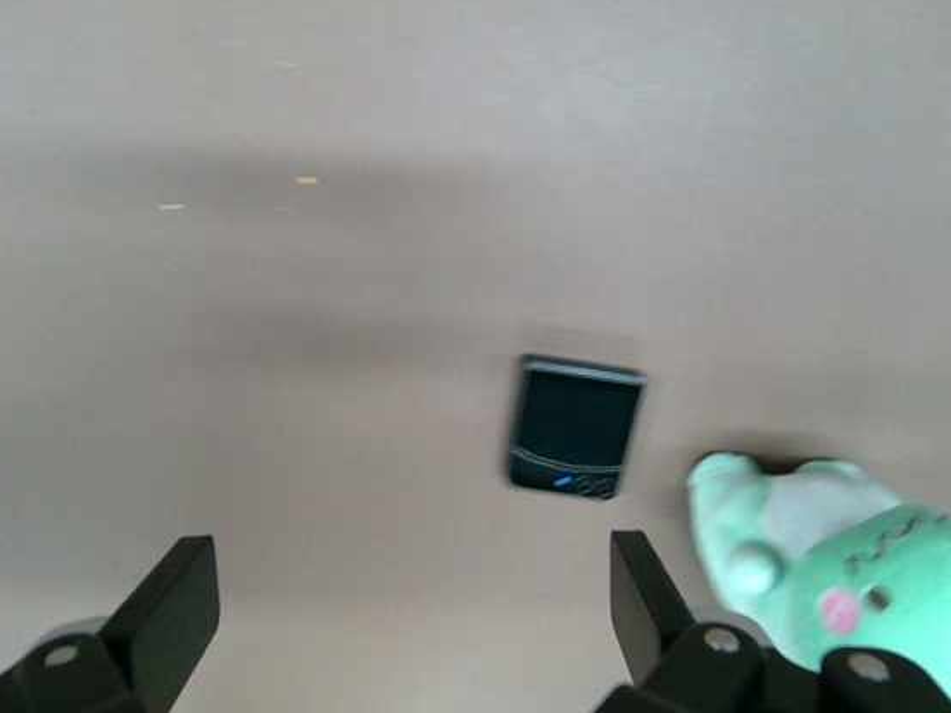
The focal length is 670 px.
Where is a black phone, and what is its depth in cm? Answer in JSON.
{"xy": [575, 406], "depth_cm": 40.0}
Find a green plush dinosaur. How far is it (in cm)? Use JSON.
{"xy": [817, 553], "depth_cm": 29.7}
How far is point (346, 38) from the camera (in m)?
0.356
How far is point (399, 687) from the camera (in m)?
0.464
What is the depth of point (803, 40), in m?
0.350
